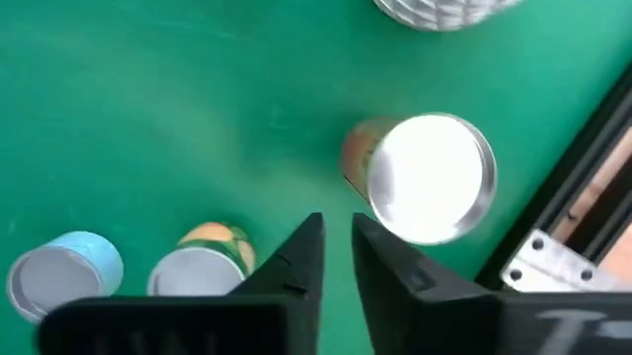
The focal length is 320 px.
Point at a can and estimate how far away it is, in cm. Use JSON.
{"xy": [420, 162], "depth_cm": 16.9}
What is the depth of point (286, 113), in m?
0.263
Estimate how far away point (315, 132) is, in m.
0.265
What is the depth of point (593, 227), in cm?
25.8
